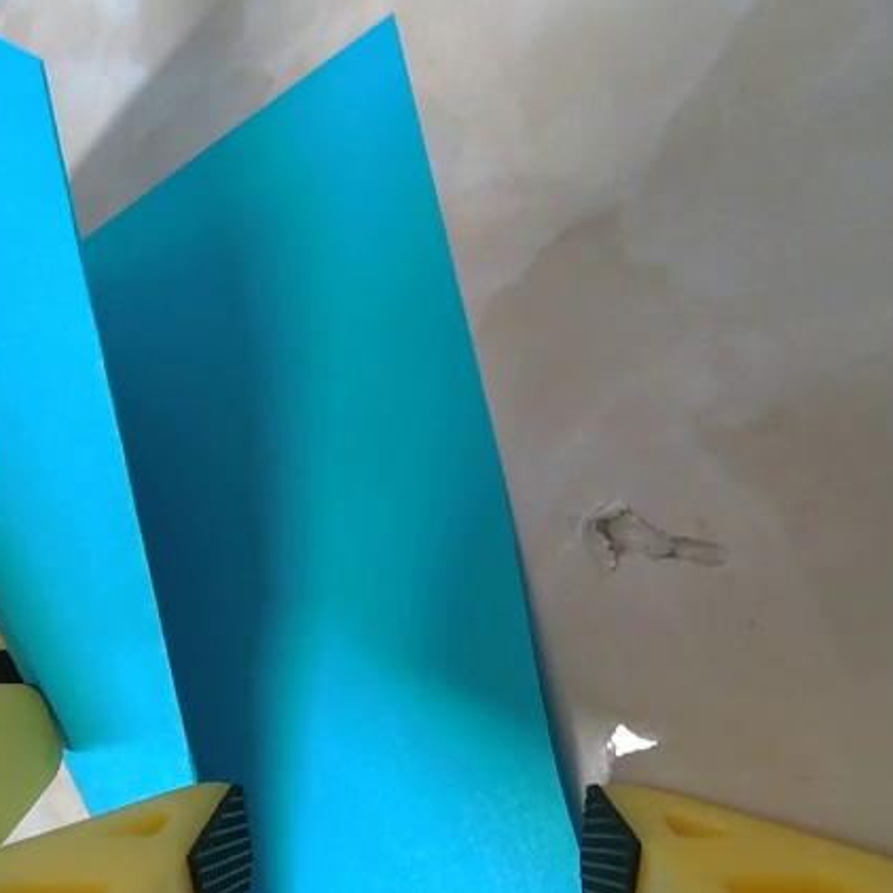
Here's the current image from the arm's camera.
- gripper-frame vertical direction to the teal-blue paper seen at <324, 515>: Up.
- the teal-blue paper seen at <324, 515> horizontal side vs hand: Left.
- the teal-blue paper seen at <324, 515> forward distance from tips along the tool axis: 31 mm.
